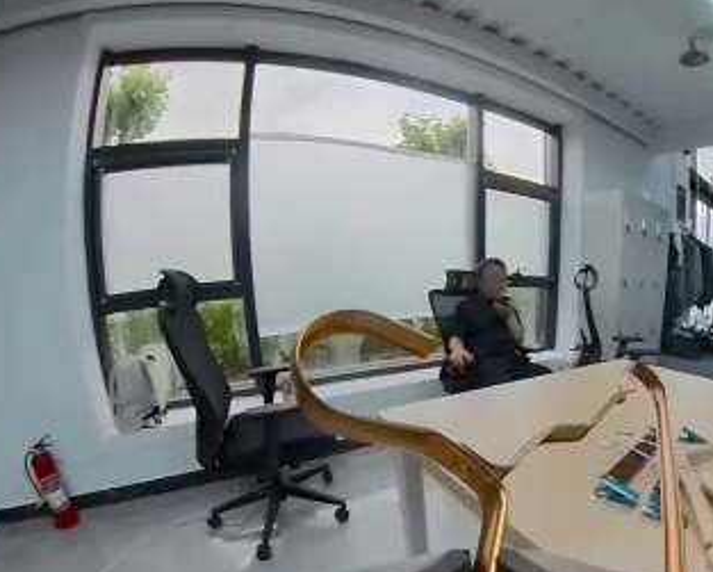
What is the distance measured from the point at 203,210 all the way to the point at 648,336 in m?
3.516

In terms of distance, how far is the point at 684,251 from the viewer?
2.584 metres

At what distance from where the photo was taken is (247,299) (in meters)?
2.144

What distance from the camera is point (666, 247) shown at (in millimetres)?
2343

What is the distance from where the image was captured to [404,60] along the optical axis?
2.224 meters

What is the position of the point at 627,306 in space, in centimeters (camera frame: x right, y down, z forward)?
(212.2, 5.8, 218.2)

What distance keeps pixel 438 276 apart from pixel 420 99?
4.317ft

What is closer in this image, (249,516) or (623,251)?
(249,516)

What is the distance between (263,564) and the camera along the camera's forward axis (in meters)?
1.101

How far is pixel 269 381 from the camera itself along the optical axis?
1715mm

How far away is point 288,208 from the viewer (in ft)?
7.331

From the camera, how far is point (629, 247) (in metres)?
2.177

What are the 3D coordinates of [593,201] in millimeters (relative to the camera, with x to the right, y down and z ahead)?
(1865, -808, 2420)

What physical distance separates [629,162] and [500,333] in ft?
8.339

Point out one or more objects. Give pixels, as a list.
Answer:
- office chair (242, 427)
- gold wire (490, 564)

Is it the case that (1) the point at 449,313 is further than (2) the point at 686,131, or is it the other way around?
(2) the point at 686,131

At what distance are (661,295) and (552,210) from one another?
4.299ft
